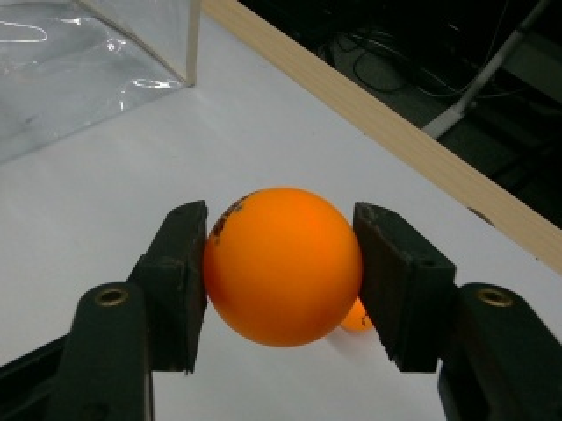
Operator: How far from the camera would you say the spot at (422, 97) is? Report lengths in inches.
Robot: 64.9 inches
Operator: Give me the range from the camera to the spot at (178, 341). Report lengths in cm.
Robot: 7.2 centimeters
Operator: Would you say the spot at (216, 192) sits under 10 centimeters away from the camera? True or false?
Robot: False
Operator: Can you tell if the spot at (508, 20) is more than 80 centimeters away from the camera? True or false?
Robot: True
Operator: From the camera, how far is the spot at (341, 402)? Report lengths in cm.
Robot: 25.6 centimeters
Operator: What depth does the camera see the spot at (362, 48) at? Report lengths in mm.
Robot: 1765 millimeters
